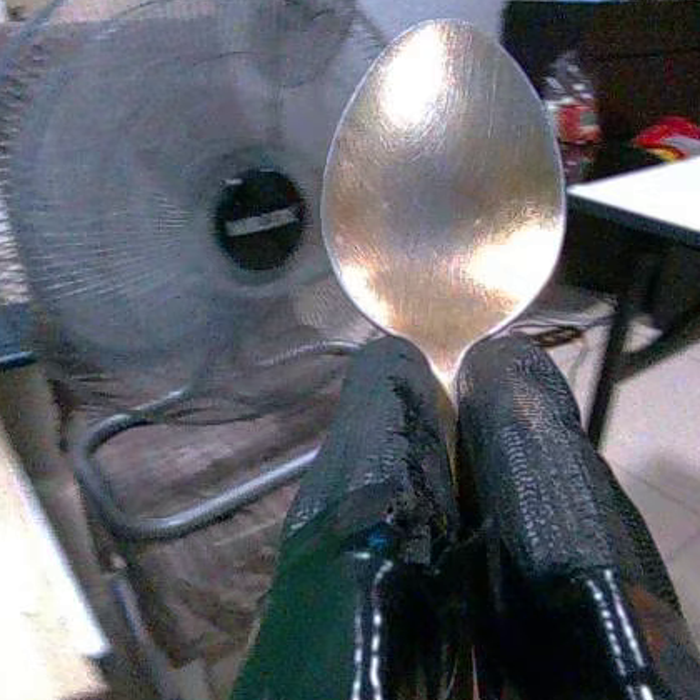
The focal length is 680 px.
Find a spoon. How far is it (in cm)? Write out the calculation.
Pixel: (442, 194)
Opposite edges: (351, 299), (533, 90)
Size in the image = √((533 - 351)² + (299 - 90)²) = 277 px
True size ≈ 4.7 cm
Depth = focal length × true size / size in the image = 680 × 4.7 / 277 = 11.5 cm
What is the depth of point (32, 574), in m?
0.280
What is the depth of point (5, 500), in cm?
31.9
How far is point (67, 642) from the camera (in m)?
0.250
